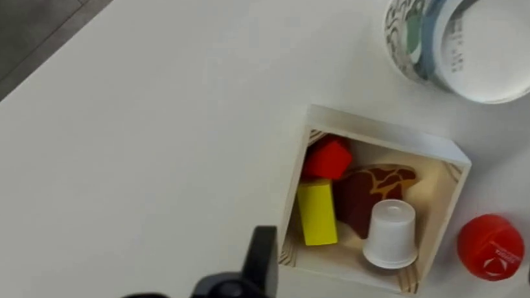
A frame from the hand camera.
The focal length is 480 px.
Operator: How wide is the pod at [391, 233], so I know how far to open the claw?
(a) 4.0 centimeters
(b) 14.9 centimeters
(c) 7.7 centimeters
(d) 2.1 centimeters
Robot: (a)
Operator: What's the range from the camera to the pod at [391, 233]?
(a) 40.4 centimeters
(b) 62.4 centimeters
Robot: (a)
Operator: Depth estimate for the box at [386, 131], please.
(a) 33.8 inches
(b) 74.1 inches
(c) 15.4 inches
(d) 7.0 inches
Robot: (c)
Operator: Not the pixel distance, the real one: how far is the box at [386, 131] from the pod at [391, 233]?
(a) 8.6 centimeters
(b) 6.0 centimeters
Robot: (a)
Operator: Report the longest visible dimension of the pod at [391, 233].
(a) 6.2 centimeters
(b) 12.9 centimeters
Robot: (a)
